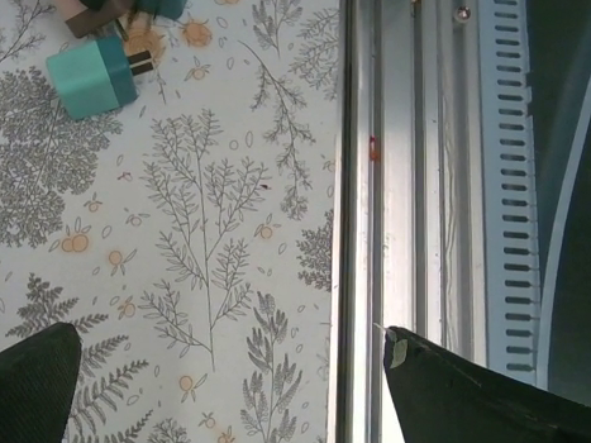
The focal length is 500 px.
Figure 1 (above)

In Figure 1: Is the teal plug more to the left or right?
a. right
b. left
b. left
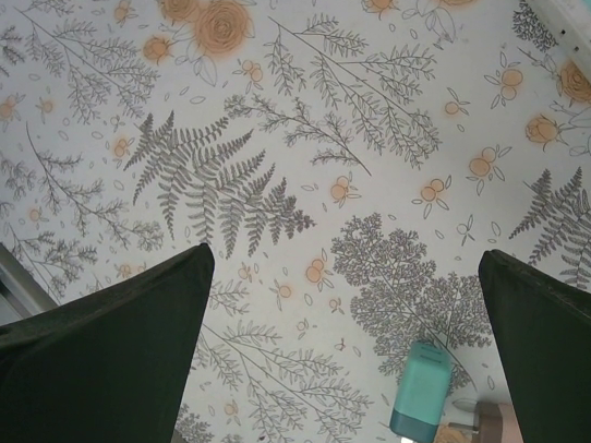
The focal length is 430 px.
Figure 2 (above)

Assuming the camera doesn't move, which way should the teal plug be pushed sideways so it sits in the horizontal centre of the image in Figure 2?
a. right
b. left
b. left
